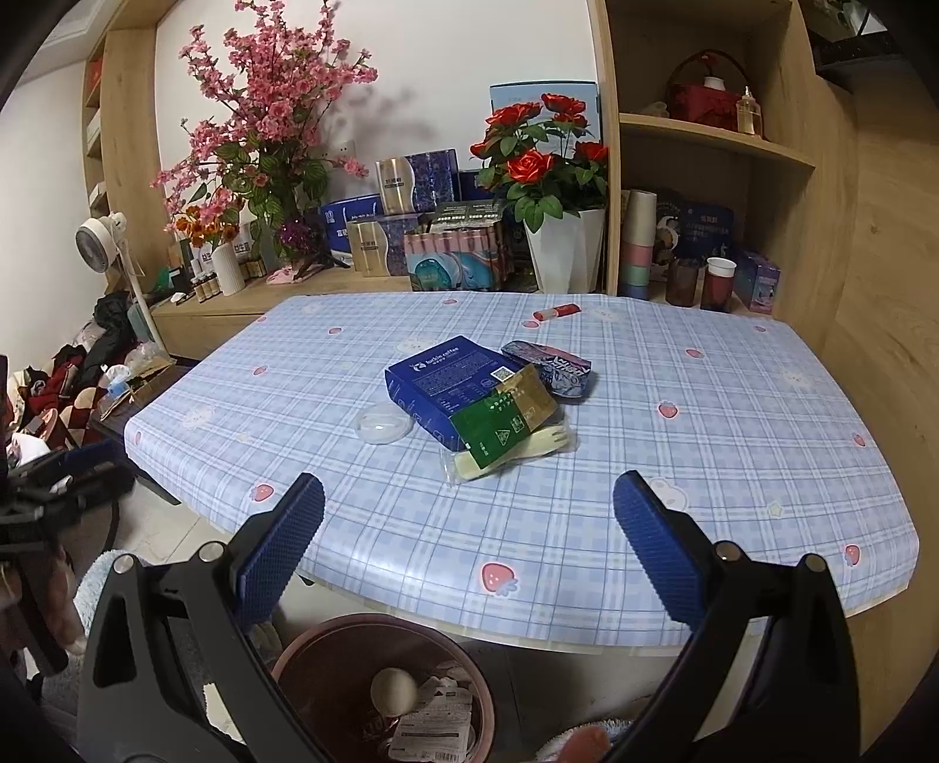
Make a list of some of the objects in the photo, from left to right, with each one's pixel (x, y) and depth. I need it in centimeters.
1. white flower vase: [225, 263], 108.1 cm
2. blue cardboard box: [337, 215], 103.5 cm
3. pink artificial flower: [351, 166], 89.9 cm
4. clear plastic lid: [381, 423], 40.8 cm
5. blue cardboard box: [415, 183], 83.9 cm
6. blue cardboard box: [431, 385], 39.8 cm
7. plastic cutlery packet: [458, 468], 33.5 cm
8. green and gold packet: [490, 426], 32.3 cm
9. red artificial flower: [510, 116], 50.2 cm
10. red artificial flower: [532, 166], 52.0 cm
11. red artificial flower: [556, 103], 50.3 cm
12. white flower vase: [565, 252], 65.8 cm
13. red artificial flower: [594, 151], 55.0 cm
14. stacked paper cup: [638, 228], 59.9 cm
15. blue cardboard box: [757, 278], 59.2 cm

